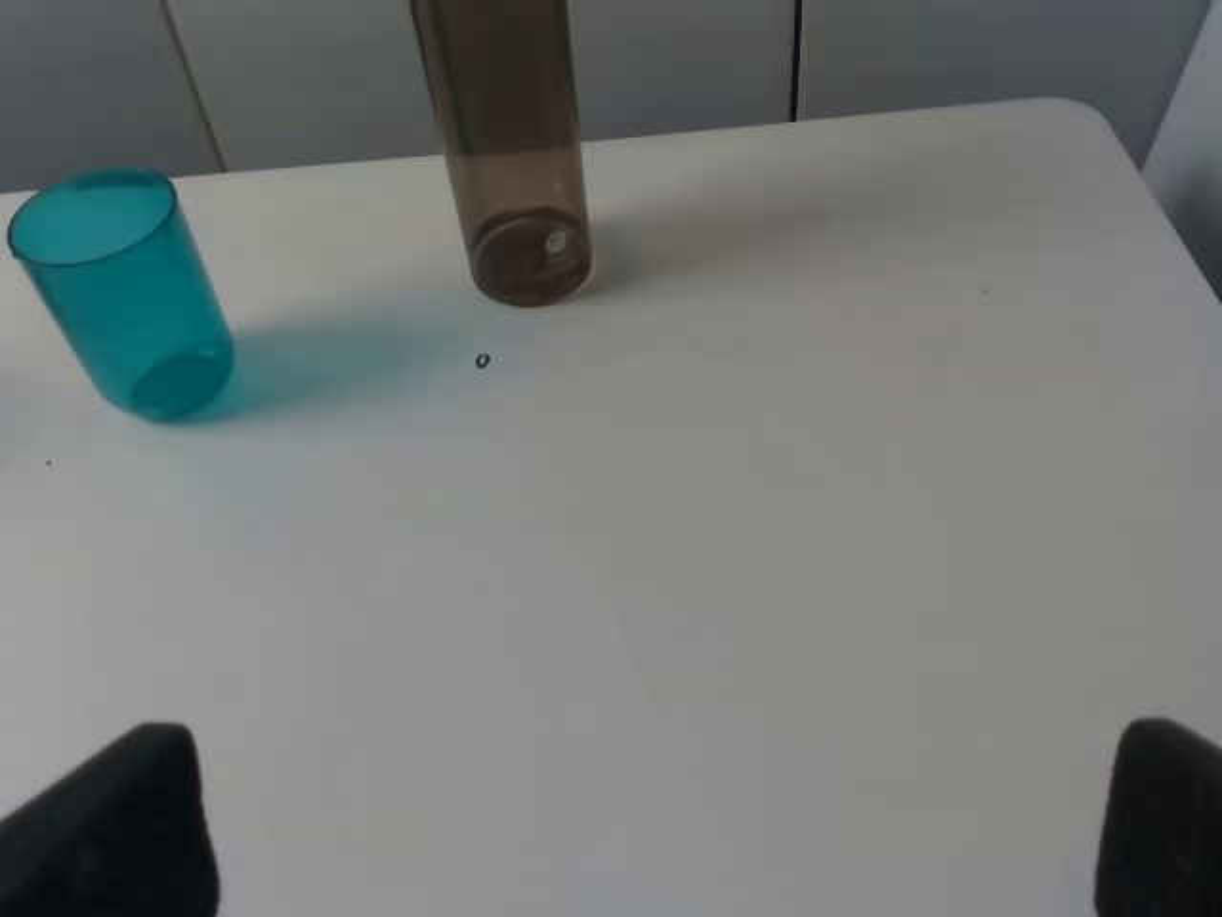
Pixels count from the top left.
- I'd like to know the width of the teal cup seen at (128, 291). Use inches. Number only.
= 2.1
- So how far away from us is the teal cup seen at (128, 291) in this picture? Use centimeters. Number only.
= 40.1
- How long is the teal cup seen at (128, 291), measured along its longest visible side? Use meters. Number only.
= 0.092
